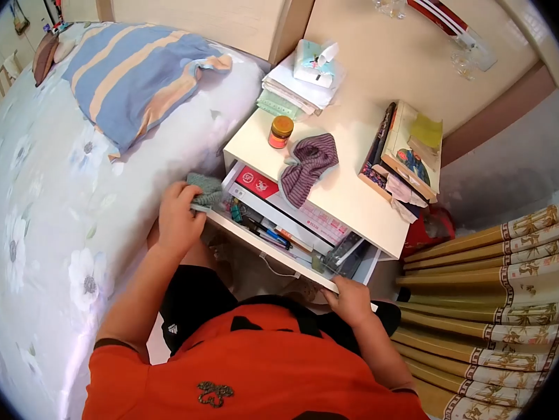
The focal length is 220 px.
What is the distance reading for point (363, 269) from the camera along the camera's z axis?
0.515m

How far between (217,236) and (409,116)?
0.804 m

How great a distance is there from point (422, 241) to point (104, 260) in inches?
37.28

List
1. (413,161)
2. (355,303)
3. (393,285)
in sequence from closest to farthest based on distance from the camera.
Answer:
(355,303) < (413,161) < (393,285)

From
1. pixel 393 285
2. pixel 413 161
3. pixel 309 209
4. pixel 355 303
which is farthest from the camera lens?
pixel 393 285

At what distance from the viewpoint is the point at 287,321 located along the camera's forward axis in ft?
1.106

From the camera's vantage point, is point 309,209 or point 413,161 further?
point 309,209

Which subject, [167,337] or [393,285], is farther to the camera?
[393,285]

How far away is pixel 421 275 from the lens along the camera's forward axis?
746mm

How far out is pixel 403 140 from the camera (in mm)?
430

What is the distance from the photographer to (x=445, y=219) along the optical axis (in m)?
0.686

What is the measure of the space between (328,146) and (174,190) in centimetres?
32.1

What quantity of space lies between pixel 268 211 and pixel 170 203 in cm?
25.6

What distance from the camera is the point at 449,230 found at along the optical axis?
0.658 m

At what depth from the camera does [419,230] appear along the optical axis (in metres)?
0.656

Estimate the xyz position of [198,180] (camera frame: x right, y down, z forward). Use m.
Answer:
(-0.157, -0.057, 0.393)

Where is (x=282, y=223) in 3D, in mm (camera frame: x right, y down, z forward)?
(7, 34, 521)

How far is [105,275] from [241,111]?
47.0cm

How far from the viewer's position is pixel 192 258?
429 mm

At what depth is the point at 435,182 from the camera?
0.413 meters

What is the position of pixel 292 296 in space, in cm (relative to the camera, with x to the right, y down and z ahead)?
(5.3, 33.3, 77.8)

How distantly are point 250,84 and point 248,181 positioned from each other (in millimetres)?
248
